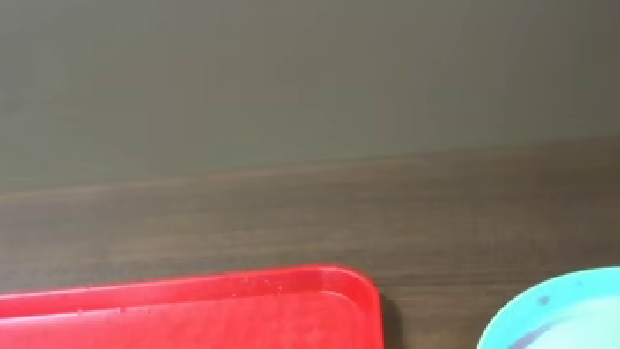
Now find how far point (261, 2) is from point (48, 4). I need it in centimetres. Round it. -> The distance is about 23 centimetres.
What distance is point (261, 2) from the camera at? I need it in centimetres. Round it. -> About 57 centimetres.
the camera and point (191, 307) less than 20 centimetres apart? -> No
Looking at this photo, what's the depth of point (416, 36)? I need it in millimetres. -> 571 millimetres.
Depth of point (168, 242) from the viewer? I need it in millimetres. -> About 535 millimetres.
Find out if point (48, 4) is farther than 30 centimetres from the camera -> Yes
